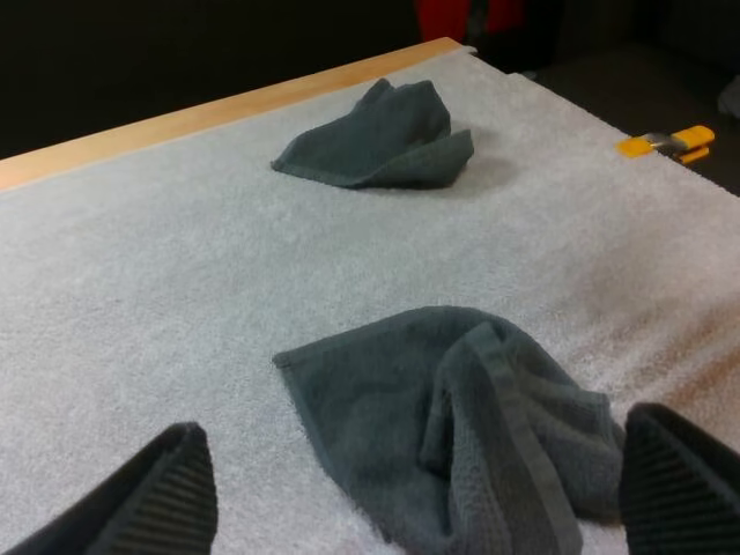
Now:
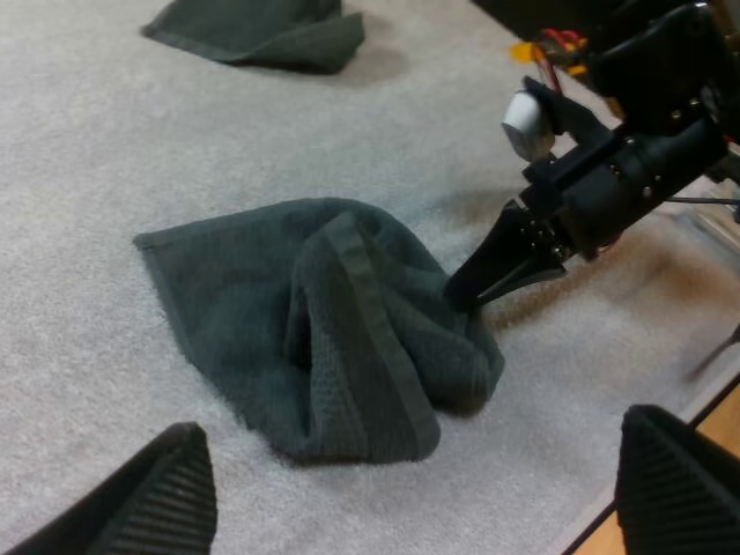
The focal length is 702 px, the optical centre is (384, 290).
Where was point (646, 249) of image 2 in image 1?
out of view
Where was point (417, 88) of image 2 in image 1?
[528, 192]
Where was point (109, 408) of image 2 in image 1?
[257, 523]
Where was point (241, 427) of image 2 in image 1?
[378, 541]
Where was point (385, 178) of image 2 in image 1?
[503, 283]
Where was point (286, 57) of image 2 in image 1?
[401, 176]
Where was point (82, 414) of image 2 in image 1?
[233, 529]
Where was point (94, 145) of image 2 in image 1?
[235, 272]
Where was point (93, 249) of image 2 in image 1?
[237, 369]
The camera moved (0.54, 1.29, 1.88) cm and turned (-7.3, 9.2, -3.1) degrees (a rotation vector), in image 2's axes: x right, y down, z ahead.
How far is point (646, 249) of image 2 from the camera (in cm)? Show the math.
Match in image 1: out of view, so can't triangulate
Estimated depth ~ 59.1 cm
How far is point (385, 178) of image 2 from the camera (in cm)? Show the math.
Match in image 1: (503, 283)
Lens distortion: small
With the camera's turn undone = (503, 283) rotated by (7.3, -9.2, 3.1) degrees = (392, 197)
Parallax in y = 197 - 178 = 19 px
Pixels from centre = 197 - 290 = -93 px
Depth = (focal length * move down - pixels from centre * move ahead) / parallax = (702 * 1.29 - (-93) * 1.88) / 19 = (905.58 - (-174.84)) / 19 = 1080.42 / 19 = 56.9 cm
